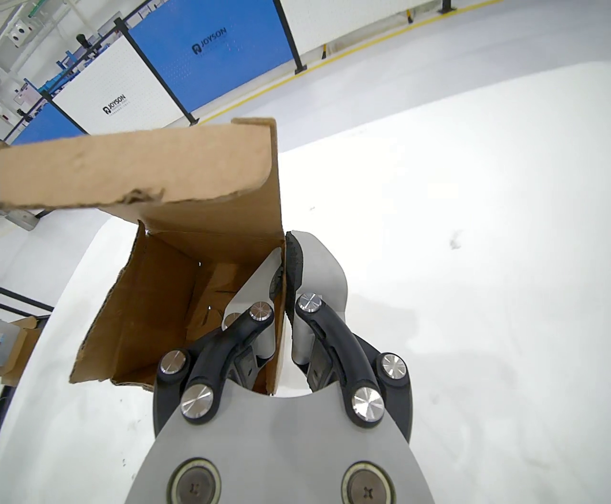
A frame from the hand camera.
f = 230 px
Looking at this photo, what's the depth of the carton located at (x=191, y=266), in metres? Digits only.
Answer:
0.179
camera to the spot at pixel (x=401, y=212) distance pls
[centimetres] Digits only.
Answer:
24.5
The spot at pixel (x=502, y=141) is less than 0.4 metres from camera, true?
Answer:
yes
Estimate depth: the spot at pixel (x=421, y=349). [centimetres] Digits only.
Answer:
17.2
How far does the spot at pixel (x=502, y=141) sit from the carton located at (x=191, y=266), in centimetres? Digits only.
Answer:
34.8
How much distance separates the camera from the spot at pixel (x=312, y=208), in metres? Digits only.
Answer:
0.304
